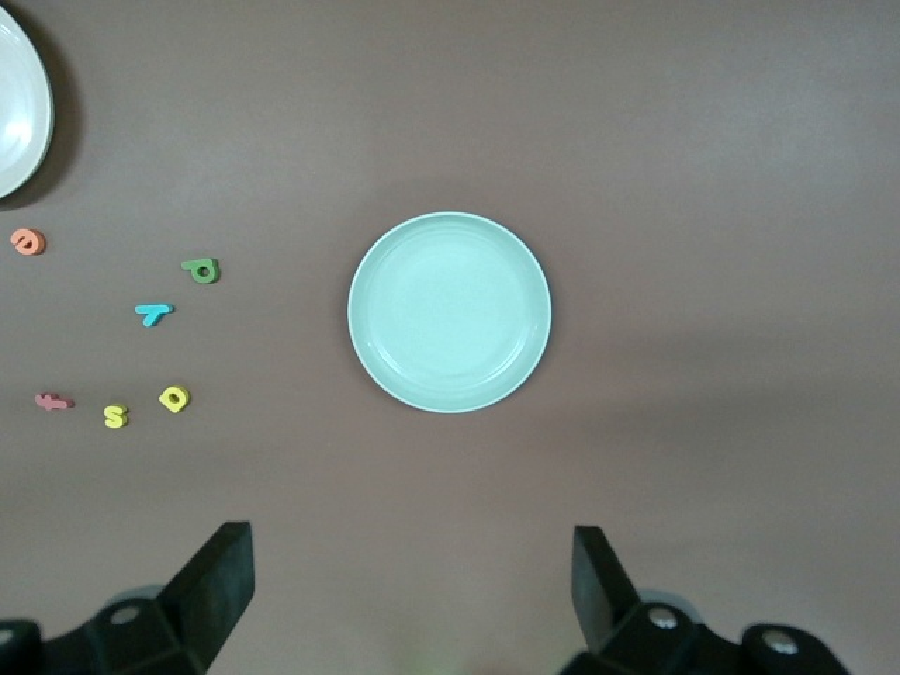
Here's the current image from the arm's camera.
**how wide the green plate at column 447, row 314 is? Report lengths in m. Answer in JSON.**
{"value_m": 0.199}

